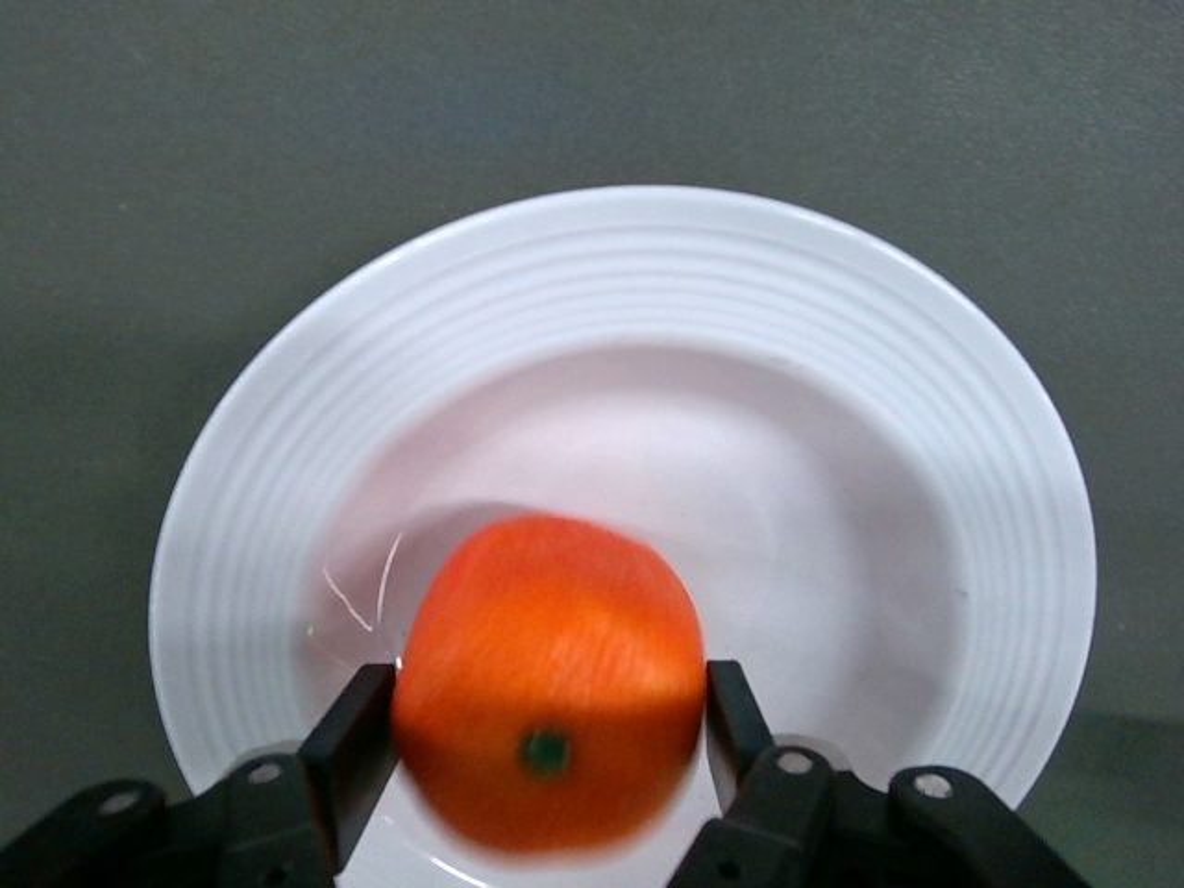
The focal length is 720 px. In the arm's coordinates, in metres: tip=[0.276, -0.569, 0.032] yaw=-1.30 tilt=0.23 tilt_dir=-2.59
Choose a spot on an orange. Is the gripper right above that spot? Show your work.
Orange: at (546, 703)
Spot straight below the gripper: (552, 723)
Offset right in the picture ≈ 0.000 m
Offset up in the picture ≈ 0.026 m
Picture right, in the arm's axes = (cos(yaw), sin(yaw)) = (cos(-1.30), sin(-1.30)) = (0.267, -0.964)
Picture up, in the arm's axes = (-sin(yaw), cos(yaw)) = (0.964, 0.267)
Move = offset right × picture right + offset up × picture up = 0.000 × (0.267, -0.964) + 0.026 × (0.964, 0.267) = (0.025, 0.007) m
Goal = tip + move = (0.276, -0.569) + (0.025, 0.007) = (0.301, -0.562) m
Length of the move = √(0.025² + 0.007²) = 0.026 m
Lined up (within 0.02 m)? 0.026 ≥ 0.02, so no
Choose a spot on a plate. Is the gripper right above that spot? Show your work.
Plate: at (925, 387)
Spot straight below the gripper: (552, 723)
Offset right in the picture ≈ 0.084 m
Offset up in the picture ≈ 0.073 m
Picture right, in the arm's axes = (cos(yaw), sin(yaw)) = (cos(-1.30), sin(-1.30)) = (0.267, -0.964)
Picture up, in the arm's axes = (-sin(yaw), cos(yaw)) = (0.964, 0.267)
Move = offset right × picture right + offset up × picture up = 0.084 × (0.267, -0.964) + 0.073 × (0.964, 0.267) = (0.093, -0.061) m
Goal = tip + move = (0.276, -0.569) + (0.093, -0.061) = (0.369, -0.630) m
Length of the move = √(0.093² + (-0.061)²) = 0.111 m
Lined up (within 0.02 m)? 0.111 ≥ 0.02, so no
